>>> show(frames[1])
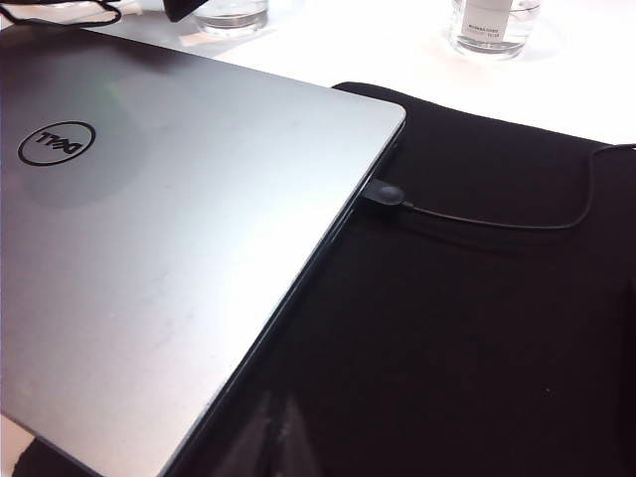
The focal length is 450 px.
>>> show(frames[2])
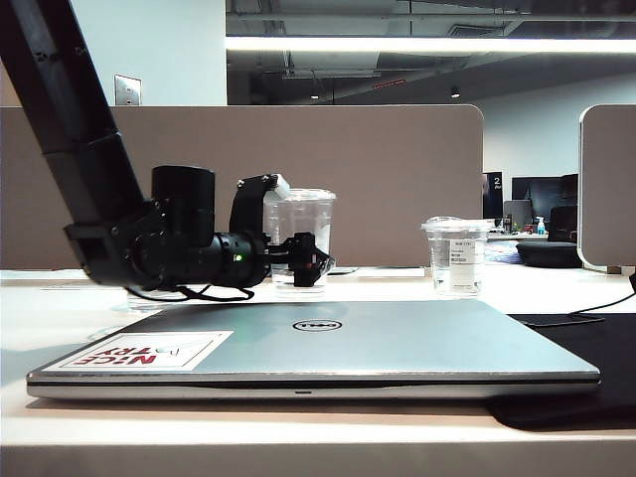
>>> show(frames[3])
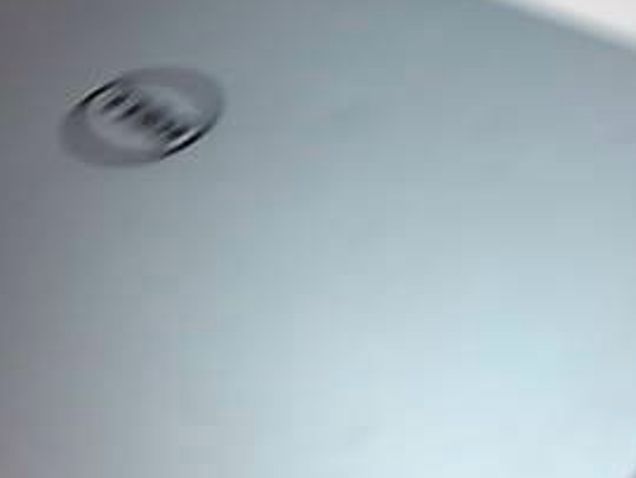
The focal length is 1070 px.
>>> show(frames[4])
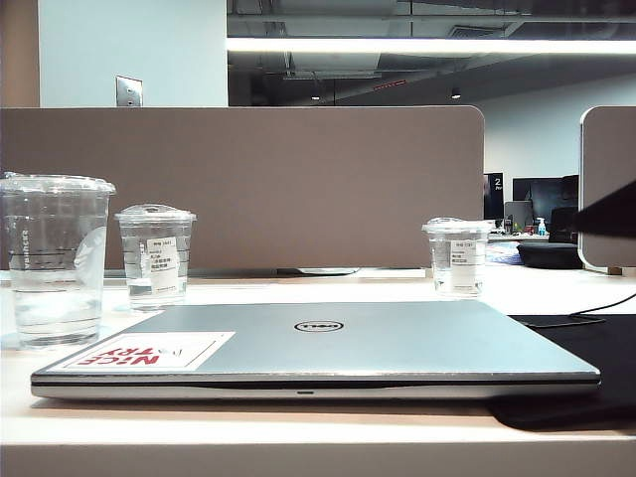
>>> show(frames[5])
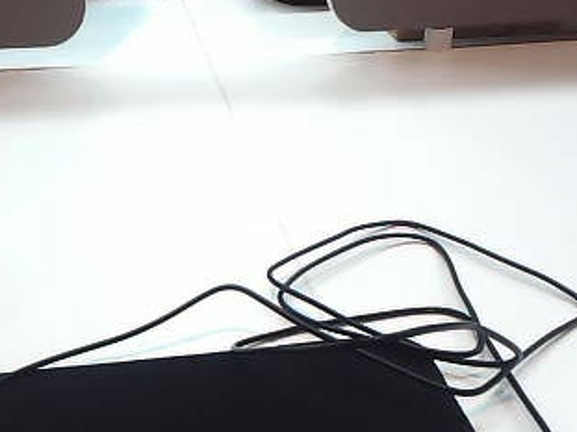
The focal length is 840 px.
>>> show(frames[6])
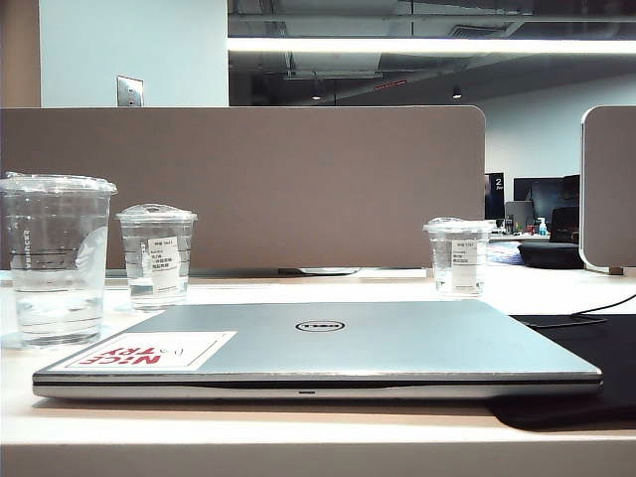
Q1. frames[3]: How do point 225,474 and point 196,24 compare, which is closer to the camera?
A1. Point 225,474

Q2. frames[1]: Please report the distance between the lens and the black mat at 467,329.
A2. ~0.188 m

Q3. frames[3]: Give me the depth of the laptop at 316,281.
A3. ~0.246 m

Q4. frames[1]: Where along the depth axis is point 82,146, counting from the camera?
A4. ~0.242 m

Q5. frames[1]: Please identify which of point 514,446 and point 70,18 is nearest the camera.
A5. Point 514,446

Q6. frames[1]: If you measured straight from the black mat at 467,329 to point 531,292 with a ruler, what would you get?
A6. ~0.037 m

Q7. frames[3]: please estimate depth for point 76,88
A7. ~0.300 m

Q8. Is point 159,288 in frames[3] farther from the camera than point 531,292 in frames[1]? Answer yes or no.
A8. Yes

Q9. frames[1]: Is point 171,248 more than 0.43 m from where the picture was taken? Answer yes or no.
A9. No

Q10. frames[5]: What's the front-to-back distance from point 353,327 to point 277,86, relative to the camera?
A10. ~0.298 m

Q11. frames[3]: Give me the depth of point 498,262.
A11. ~0.250 m

